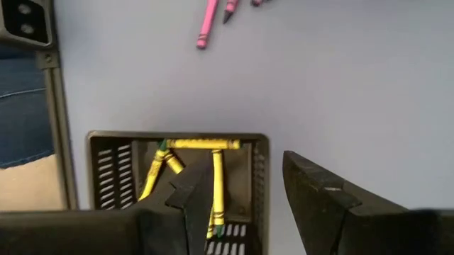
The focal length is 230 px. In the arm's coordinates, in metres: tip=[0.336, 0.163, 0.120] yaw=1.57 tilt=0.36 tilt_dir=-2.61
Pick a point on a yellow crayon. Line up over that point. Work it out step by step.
Yellow crayon: at (179, 144)
Spot straight below the gripper: (257, 144)
Gap right in the picture ≈ -0.077 m
Gap up in the picture ≈ -0.005 m
Picture right, in the arm's axes = (cos(yaw), sin(yaw)) = (cos(1.57), sin(1.57)) = (0.001, 1.000)
Picture up, in the arm's axes = (-sin(yaw), cos(yaw)) = (-1.000, 0.001)
Move = gap right × picture right + gap up × picture up = -0.077 × (0.001, 1.000) + (-0.005) × (-1.000, 0.001) = (0.005, -0.077) m
New position = tip + move = (0.336, 0.163) + (0.005, -0.077) = (0.341, 0.086) m
Length of the move = √(0.005² + (-0.077)²) = 0.077 m
Lined up before the move (within 0.02 m)? 0.077 ≥ 0.02, so no
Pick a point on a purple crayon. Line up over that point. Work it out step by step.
Purple crayon: at (229, 13)
Spot straight below the gripper: (257, 144)
Gap right in the picture ≈ -0.028 m
Gap up in the picture ≈ 0.118 m
Picture right, in the arm's axes = (cos(yaw), sin(yaw)) = (cos(1.57), sin(1.57)) = (0.001, 1.000)
Picture up, in the arm's axes = (-sin(yaw), cos(yaw)) = (-1.000, 0.001)
Move = gap right × picture right + gap up × picture up = -0.028 × (0.001, 1.000) + 0.118 × (-1.000, 0.001) = (-0.118, -0.028) m
New position = tip + move = (0.336, 0.163) + (-0.118, -0.028) = (0.218, 0.135) m
Length of the move = √((-0.118)² + (-0.028)²) = 0.121 m
Lined up before the move (within 0.02 m)? 0.121 ≥ 0.02, so no
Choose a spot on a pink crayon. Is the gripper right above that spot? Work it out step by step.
Pink crayon: at (202, 42)
Spot straight below the gripper: (257, 144)
Gap right in the picture ≈ -0.054 m
Gap up in the picture ≈ 0.093 m
Picture right, in the arm's axes = (cos(yaw), sin(yaw)) = (cos(1.57), sin(1.57)) = (0.001, 1.000)
Picture up, in the arm's axes = (-sin(yaw), cos(yaw)) = (-1.000, 0.001)
Move = gap right × picture right + gap up × picture up = -0.054 × (0.001, 1.000) + 0.093 × (-1.000, 0.001) = (-0.093, -0.054) m
New position = tip + move = (0.336, 0.163) + (-0.093, -0.054) = (0.243, 0.109) m
Length of the move = √((-0.093)² + (-0.054)²) = 0.108 m
Lined up (within 0.02 m)? 0.108 ≥ 0.02, so no
